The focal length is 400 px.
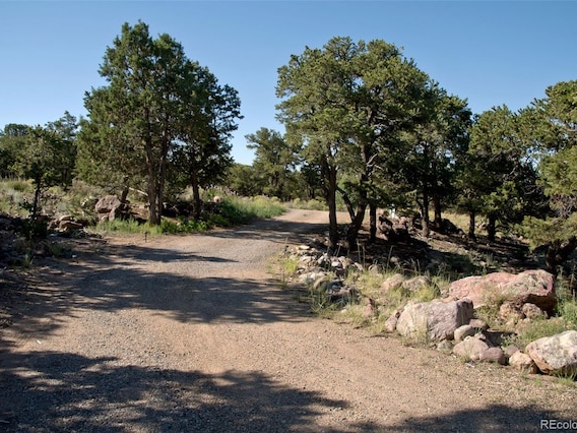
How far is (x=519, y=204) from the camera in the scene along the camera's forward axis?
14490 millimetres

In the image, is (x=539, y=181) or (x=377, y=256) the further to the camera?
(x=377, y=256)

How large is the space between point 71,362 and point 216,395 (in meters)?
1.89

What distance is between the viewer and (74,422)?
11.6ft

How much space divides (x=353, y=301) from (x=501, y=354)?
2744 millimetres

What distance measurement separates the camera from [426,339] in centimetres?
566

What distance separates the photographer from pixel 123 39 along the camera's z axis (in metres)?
14.5

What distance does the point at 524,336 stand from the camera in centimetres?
567

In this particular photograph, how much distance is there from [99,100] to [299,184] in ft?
27.1

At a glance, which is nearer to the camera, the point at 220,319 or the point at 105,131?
the point at 220,319

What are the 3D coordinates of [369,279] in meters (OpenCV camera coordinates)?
(1.95, 1.51, 9.61)

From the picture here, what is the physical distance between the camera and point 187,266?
10.1 meters

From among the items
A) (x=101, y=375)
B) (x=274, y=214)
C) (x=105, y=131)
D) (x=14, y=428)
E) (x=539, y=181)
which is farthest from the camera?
(x=274, y=214)

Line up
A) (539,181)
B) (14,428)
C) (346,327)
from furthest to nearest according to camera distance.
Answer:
(539,181) > (346,327) > (14,428)

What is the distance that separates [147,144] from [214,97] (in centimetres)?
445

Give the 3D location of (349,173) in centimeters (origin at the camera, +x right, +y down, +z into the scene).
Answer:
(218, -153, 1411)

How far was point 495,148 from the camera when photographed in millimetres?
15547

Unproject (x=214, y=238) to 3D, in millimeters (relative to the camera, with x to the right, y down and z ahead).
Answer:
(-2868, 850, 15380)

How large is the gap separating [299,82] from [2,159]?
386 inches

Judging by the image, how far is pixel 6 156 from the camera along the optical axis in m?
10.6

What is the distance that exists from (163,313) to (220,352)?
1812 mm

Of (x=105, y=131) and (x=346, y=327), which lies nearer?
(x=346, y=327)

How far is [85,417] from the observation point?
3.61m
